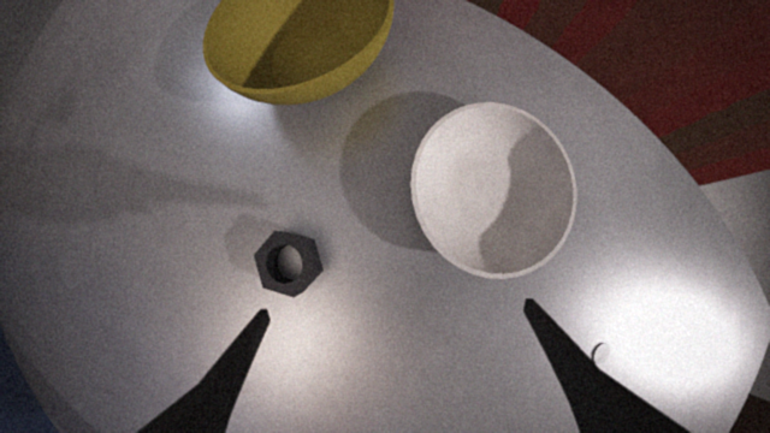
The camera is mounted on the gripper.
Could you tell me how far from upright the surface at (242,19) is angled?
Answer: 21 deg
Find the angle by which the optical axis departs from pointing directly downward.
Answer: 5 deg
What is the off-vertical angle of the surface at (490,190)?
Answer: 90 deg
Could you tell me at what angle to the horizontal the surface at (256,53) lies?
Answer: 52 deg
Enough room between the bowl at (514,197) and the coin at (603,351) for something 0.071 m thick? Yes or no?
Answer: yes
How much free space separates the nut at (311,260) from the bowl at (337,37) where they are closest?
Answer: 0.079 m
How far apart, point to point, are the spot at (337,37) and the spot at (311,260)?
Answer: 0.171 m
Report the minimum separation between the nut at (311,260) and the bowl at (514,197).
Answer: 0.068 m
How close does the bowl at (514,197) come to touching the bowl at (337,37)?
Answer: 0.054 m
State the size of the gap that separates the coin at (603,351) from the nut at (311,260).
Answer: 0.225 m
